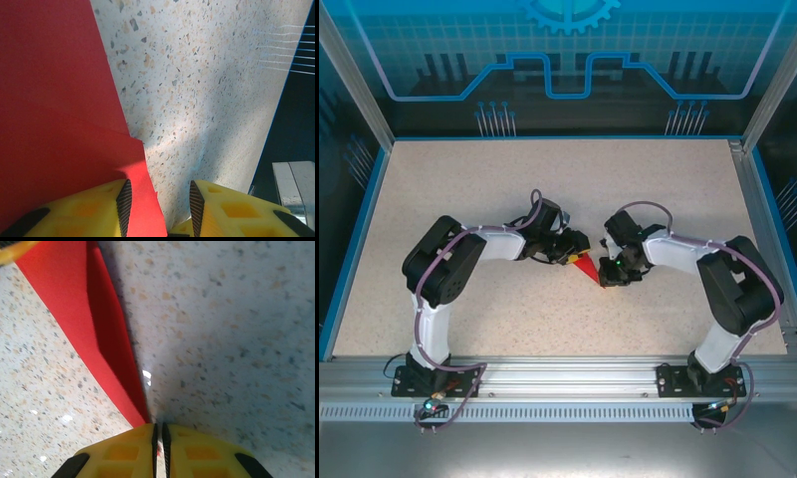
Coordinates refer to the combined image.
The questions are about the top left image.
What is the current distance between the fingertips and the layered red paper at (x=58, y=99) (centimetres)?
6.1cm

